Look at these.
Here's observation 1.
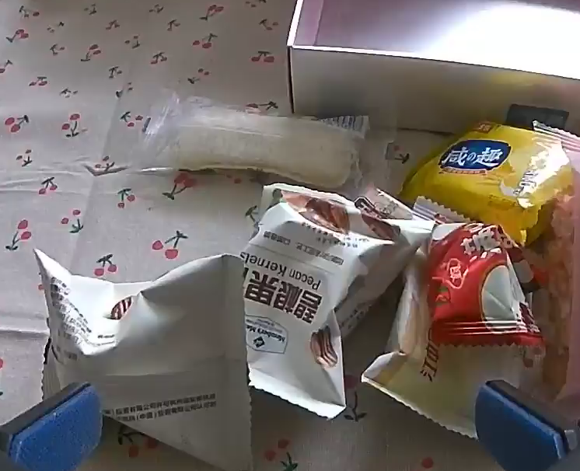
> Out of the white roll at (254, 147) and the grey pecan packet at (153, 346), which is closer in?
The grey pecan packet
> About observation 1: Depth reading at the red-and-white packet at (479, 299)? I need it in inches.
Approx. 6.6 in
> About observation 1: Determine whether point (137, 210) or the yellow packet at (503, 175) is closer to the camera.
The yellow packet at (503, 175)
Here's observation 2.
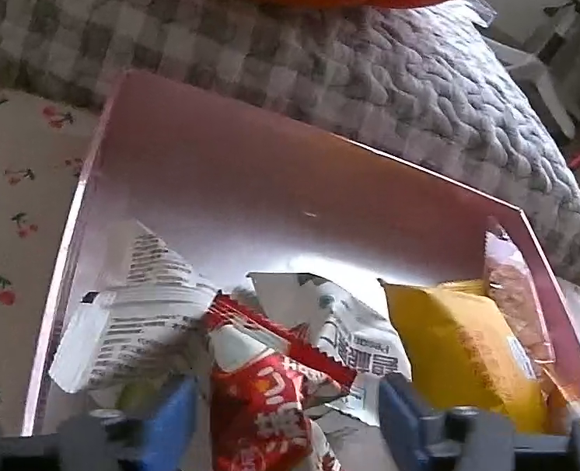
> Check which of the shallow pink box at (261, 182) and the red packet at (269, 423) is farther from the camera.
The shallow pink box
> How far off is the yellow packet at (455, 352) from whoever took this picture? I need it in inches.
Approx. 9.2 in
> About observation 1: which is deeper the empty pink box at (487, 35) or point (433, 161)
The empty pink box at (487, 35)
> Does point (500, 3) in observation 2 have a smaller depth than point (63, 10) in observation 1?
No
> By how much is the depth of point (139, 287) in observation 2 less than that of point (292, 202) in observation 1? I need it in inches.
1.3 in
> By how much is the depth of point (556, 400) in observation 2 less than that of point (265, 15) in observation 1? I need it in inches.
5.6 in
